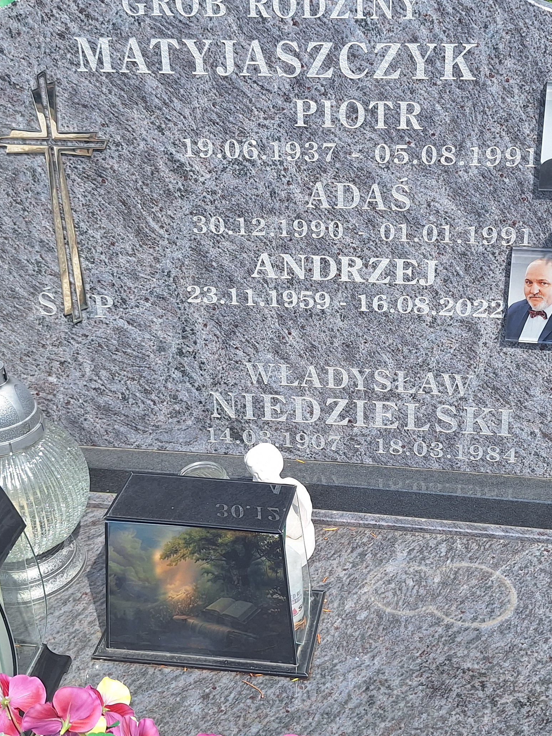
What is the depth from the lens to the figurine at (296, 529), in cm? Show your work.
Opposite edges: (254, 446), (306, 625)
Actual size across the view ≈ 27.1 cm
Size in the image = √((306 - 254)² + (625 - 446)²) = 186 px
Focal length ≈ 960 px
Distance from the camera = focal length × actual size / size in the image = 960 × 27.1 / 186 = 139.9 cm
